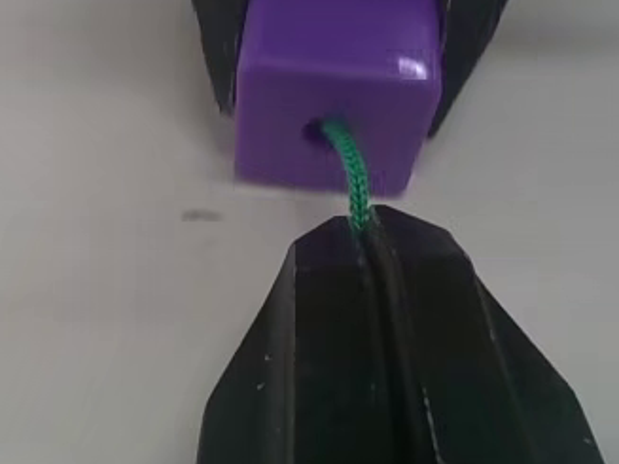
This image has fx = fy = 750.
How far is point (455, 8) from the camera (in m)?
0.111
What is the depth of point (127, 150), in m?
0.126
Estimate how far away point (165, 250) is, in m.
0.116
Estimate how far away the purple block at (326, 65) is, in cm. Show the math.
Real size ~ 2.8 cm
Endpoints: (241, 56), (438, 78)
Apparent size = sqrt((438 - 241)**2 + (78 - 56)**2) = 198 px
Depth = focal length * real size / apparent size = 750 * 2.8 / 198 = 10.6 cm
